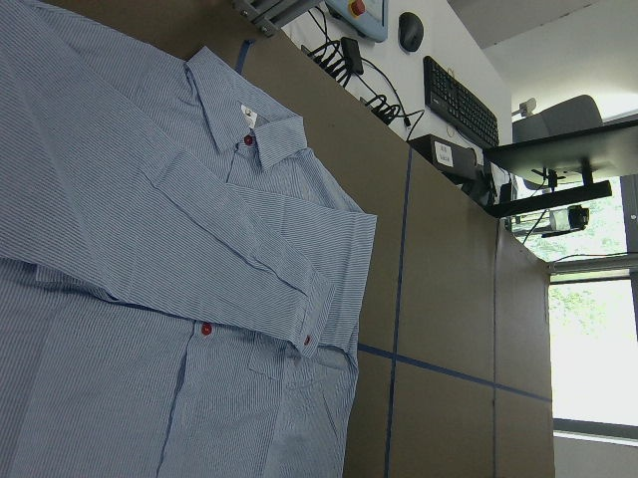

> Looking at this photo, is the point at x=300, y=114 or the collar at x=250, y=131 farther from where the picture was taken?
point at x=300, y=114
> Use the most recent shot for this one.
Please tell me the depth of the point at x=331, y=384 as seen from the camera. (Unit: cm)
64.1
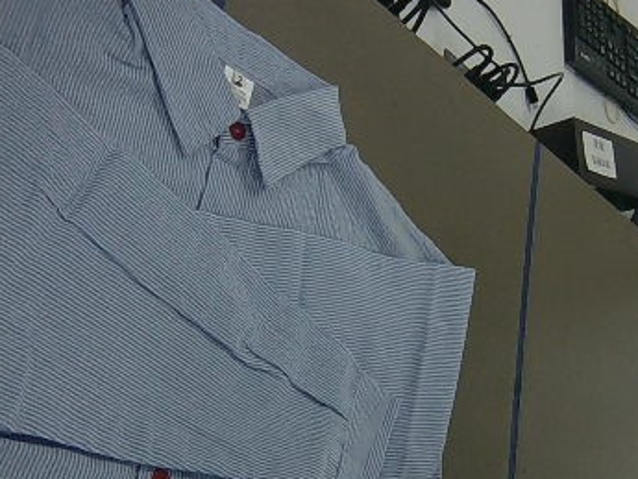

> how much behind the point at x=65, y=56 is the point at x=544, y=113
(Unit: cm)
62.2
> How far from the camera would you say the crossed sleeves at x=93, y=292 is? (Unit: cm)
49.8
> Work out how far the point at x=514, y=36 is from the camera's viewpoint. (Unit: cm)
112.5
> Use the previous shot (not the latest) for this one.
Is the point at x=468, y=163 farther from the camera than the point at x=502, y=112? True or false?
False.
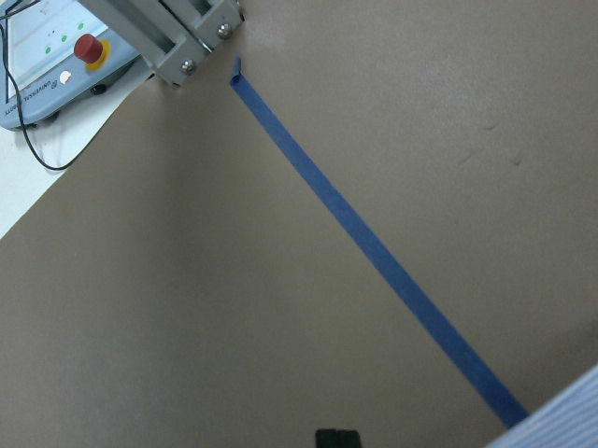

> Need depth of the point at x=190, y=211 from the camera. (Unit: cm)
26.6
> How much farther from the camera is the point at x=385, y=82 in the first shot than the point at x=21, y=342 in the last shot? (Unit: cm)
76.8
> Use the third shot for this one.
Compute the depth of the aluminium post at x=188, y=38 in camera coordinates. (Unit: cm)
26.7
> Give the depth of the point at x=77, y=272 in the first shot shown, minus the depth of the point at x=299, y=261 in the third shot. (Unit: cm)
16.4
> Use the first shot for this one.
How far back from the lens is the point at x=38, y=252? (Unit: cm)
37.5
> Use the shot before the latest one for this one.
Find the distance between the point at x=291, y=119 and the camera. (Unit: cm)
62.4
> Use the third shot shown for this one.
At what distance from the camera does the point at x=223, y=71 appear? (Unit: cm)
28.3
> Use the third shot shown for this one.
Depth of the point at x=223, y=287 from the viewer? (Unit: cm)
24.2
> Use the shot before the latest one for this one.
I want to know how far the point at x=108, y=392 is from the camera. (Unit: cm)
48.7
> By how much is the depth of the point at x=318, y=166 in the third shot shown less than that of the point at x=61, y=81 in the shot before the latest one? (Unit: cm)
28.0
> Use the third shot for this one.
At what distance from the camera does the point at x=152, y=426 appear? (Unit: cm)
23.8
